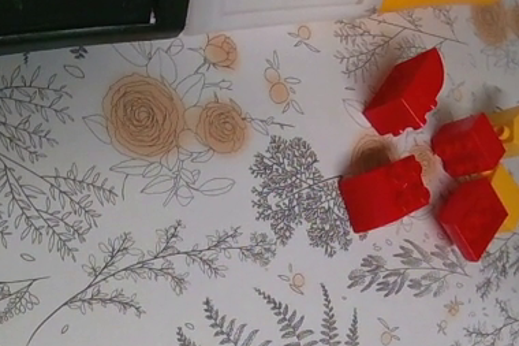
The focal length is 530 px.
**Question:** Check the length of the red lego at pixel (406, 99).
1. 0.028 m
2. 0.057 m
**Answer:** 2

